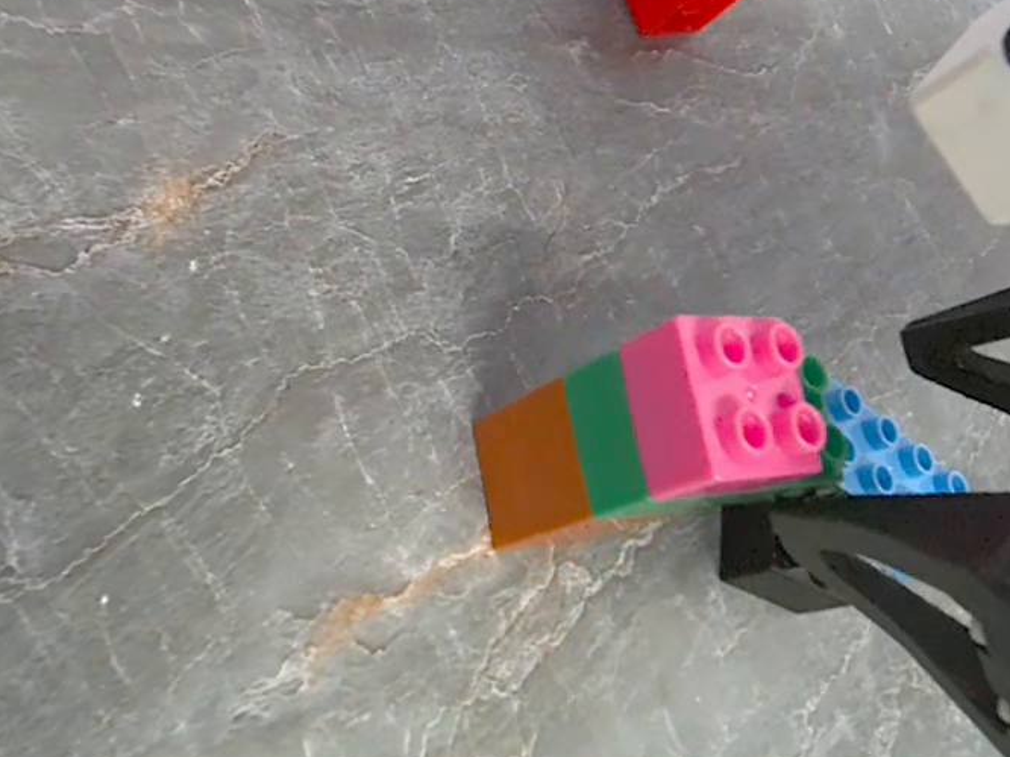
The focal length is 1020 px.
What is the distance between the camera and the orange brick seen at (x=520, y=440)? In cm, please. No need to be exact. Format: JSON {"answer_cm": 25}
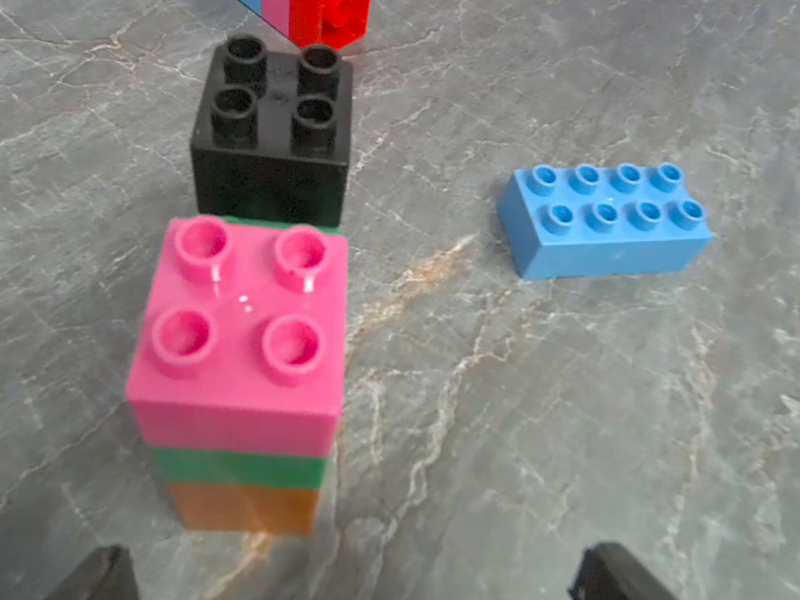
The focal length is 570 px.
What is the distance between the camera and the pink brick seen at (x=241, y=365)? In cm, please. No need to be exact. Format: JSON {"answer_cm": 9}
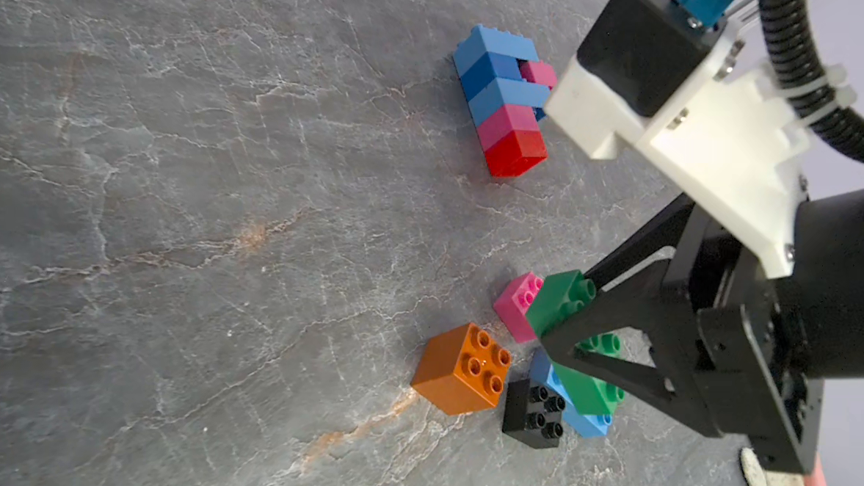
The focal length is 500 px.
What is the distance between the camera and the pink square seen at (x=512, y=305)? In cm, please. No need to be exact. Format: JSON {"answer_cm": 32}
